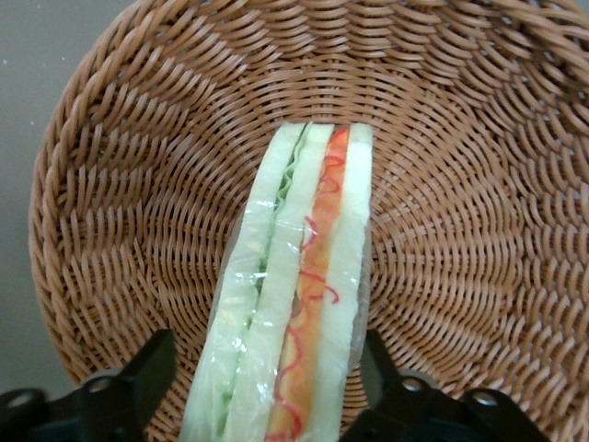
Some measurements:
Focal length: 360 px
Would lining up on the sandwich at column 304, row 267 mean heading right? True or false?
True
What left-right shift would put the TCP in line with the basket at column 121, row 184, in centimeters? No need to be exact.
About 8 centimeters left.
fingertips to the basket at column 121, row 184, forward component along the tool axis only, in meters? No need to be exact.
The basket at column 121, row 184: 0.04 meters.
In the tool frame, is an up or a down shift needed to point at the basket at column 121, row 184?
It's up.
